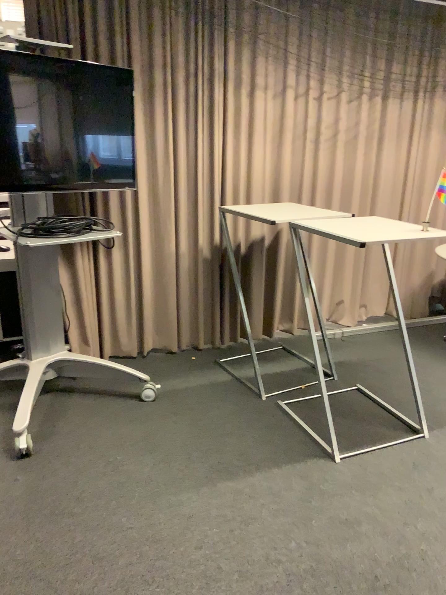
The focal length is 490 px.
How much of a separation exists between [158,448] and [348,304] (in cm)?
227

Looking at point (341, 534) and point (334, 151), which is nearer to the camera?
point (341, 534)

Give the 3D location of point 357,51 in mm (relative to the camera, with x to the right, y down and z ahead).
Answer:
(958, -1693, 3492)

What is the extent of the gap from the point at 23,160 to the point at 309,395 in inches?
81.1

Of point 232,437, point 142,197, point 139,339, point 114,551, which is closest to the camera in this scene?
point 114,551

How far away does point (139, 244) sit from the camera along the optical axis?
3301 millimetres

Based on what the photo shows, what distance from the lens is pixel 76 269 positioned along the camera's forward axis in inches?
124

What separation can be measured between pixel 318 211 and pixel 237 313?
1.30 m

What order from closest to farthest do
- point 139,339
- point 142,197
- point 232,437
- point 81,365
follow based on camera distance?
point 232,437
point 81,365
point 142,197
point 139,339

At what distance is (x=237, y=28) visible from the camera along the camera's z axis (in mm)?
3150

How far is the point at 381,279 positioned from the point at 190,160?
6.47 ft

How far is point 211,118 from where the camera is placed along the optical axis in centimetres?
325

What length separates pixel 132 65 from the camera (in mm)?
2961

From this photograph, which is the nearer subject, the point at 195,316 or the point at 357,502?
the point at 357,502

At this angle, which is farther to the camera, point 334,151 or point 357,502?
point 334,151

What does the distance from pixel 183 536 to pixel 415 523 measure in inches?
37.8

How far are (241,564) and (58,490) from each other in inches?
34.7

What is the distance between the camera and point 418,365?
3486 millimetres

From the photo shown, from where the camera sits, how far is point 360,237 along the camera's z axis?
91.7 inches

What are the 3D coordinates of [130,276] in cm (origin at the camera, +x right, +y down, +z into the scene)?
(-62, -10, 336)

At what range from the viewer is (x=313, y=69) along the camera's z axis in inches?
134

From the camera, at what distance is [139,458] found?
2.42 m

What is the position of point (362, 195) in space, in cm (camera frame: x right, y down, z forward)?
(109, -75, 385)
